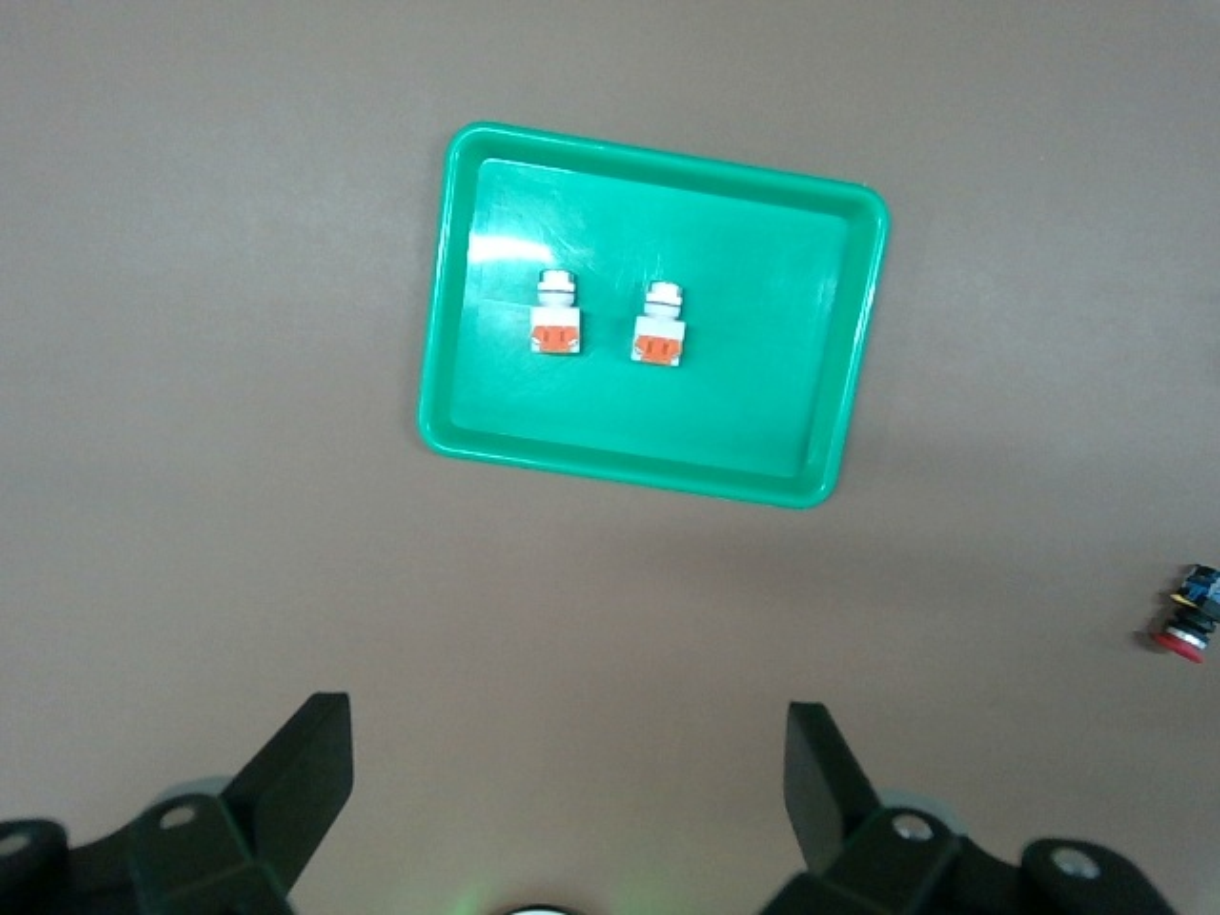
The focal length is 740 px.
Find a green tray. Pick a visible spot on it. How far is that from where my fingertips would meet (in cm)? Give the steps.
Where the fingertips would meet: pixel (569, 745), depth ≈ 16.4 cm
Green tray: pixel (772, 252), depth ≈ 58.4 cm
Ahead = object depth − fingertip depth = 58.4 − 16.4 = 42.0 cm
Right of the fingertips ≈ 13.5 cm
Down from the fingertips ≈ -23.1 cm
Straight-line distance = √(ahead² + right² + down²) = √(42.0² + 13.5² + (-23.1)²) = 49.8 cm
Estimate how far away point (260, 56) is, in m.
0.549
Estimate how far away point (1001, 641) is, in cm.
65.0
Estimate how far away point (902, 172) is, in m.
0.575
